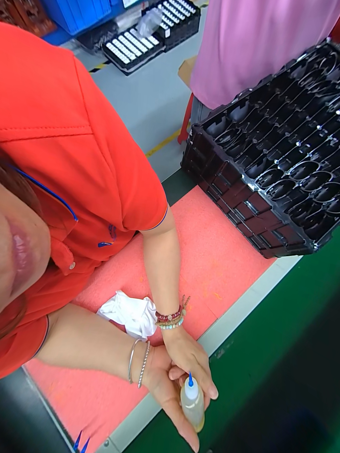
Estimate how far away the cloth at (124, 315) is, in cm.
32.1
